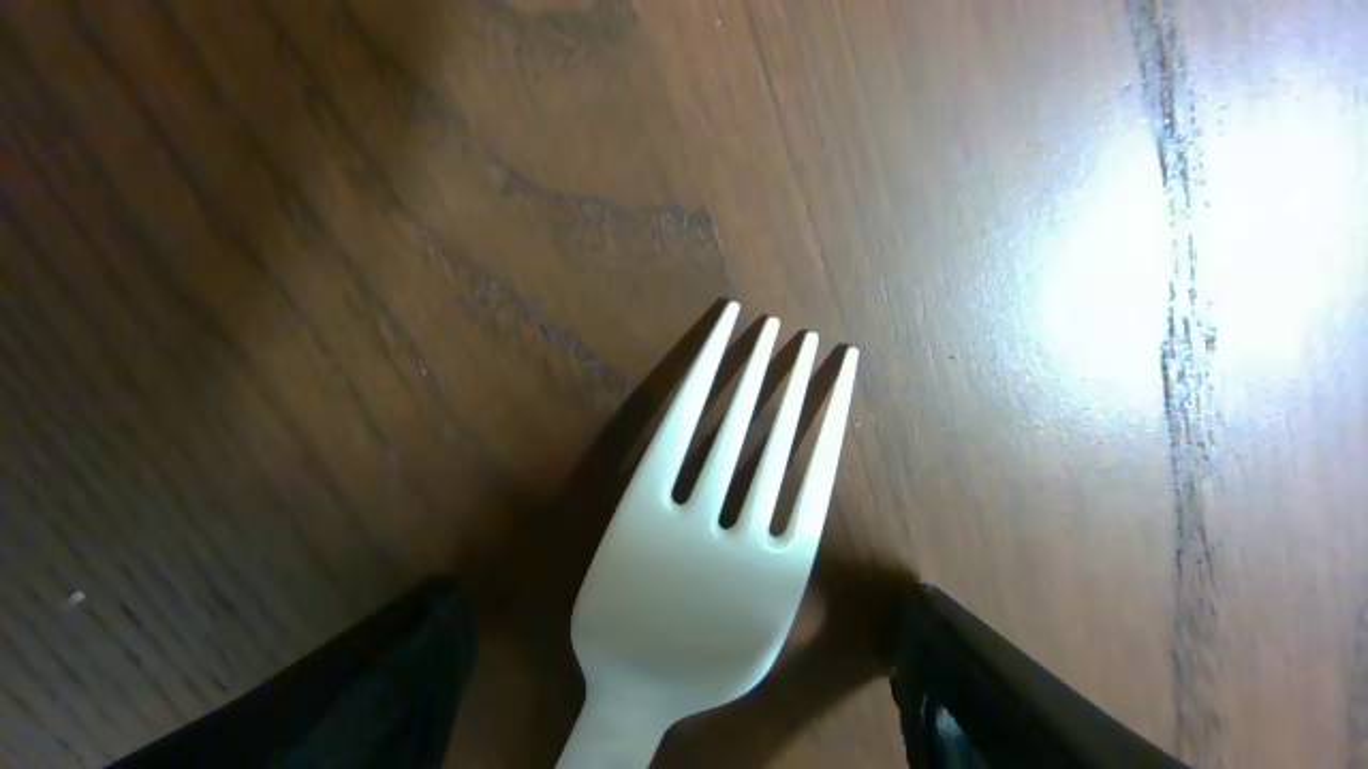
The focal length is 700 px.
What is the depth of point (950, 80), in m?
0.077
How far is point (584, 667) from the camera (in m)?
0.092
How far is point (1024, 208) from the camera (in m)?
0.081
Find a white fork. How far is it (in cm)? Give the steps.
Position in the image: (691, 594)
Endpoints: (613, 522), (800, 594)
Size in the image = √((800 − 613)² + (594 − 522)²) = 200 px
True size ≈ 2.5 cm
Distance from the camera = focal length × true size ÷ size in the image = 700 × 2.5 ÷ 200 = 8.8 cm
